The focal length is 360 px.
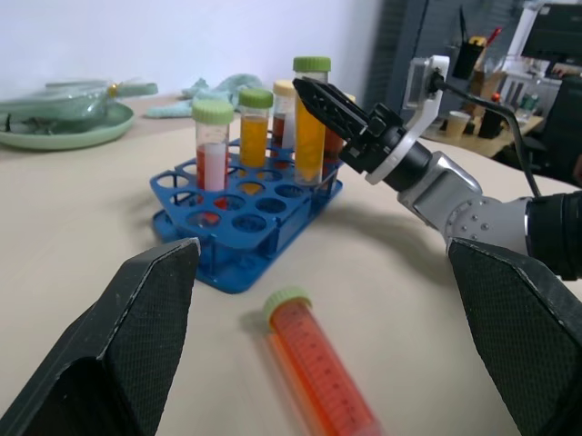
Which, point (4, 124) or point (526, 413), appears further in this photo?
point (4, 124)

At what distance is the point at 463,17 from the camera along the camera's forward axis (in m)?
1.200

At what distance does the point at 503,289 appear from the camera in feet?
0.246

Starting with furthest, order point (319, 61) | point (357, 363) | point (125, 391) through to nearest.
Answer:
1. point (319, 61)
2. point (357, 363)
3. point (125, 391)

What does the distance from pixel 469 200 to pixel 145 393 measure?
30.2 centimetres

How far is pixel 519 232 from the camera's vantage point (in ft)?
0.871

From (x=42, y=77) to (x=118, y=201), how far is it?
377mm

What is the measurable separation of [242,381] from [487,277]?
0.571 ft

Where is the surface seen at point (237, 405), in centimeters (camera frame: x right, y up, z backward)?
(-3.0, -10.5, -20.0)

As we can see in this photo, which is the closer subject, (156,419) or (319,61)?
(156,419)

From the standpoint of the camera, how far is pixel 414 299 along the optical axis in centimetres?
29.5

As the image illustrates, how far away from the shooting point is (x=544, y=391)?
6.5cm

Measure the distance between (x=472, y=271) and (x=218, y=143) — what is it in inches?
9.72

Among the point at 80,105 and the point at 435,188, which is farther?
the point at 80,105

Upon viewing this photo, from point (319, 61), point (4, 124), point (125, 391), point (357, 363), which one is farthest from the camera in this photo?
point (4, 124)

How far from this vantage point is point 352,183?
18.71 inches

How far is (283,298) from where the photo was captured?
23.5cm

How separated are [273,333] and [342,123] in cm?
18.7

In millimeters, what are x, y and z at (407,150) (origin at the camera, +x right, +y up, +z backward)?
(100, 59, -308)

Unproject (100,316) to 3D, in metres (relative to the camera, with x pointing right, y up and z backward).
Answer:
(-0.033, -0.017, -0.062)

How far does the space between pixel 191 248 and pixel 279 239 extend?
0.226m

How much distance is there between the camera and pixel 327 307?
0.902ft

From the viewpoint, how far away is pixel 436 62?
289 millimetres
